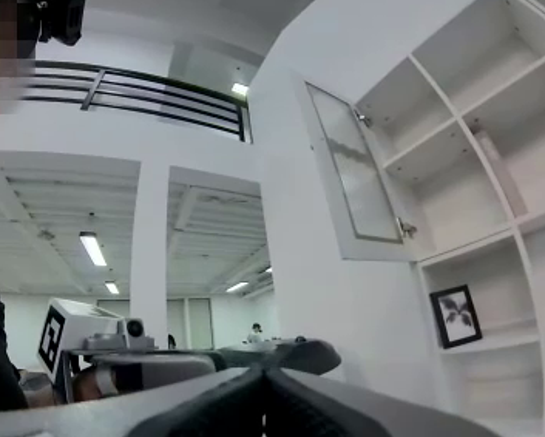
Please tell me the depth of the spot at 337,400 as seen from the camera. 0.07 m
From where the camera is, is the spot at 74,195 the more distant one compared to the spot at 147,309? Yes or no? yes
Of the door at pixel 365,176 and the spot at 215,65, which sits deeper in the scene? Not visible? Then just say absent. the spot at 215,65
